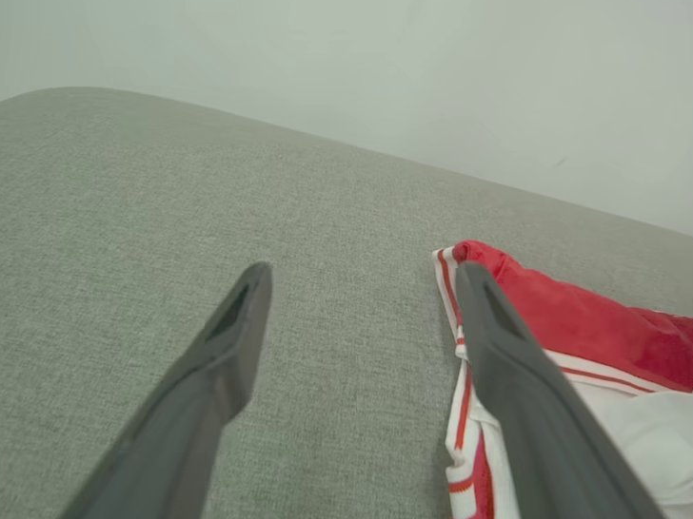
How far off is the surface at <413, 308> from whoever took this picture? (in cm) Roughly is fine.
It's about 25 cm away.

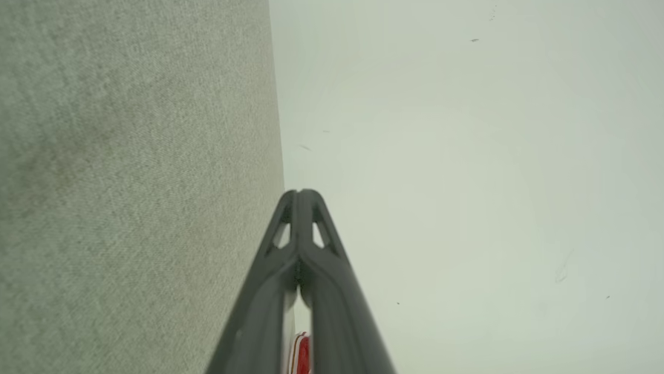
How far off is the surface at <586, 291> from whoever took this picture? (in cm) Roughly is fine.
It's about 51 cm away.

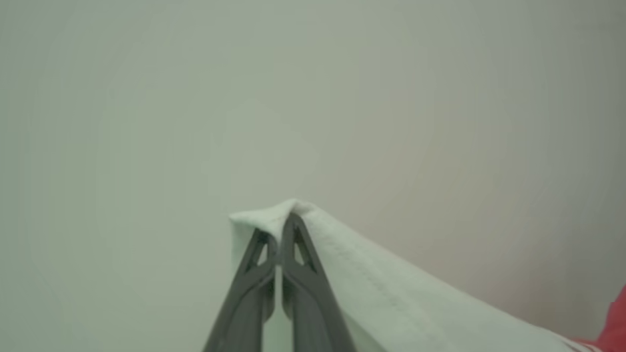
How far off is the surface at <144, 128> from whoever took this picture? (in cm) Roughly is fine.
It's about 29 cm away.

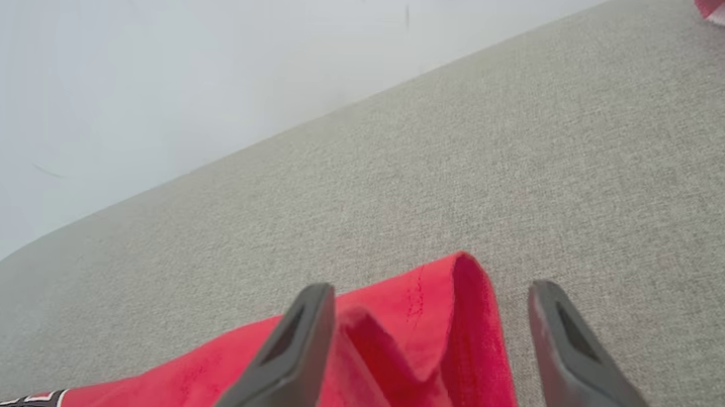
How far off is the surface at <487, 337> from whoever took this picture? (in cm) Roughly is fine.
It's about 15 cm away.

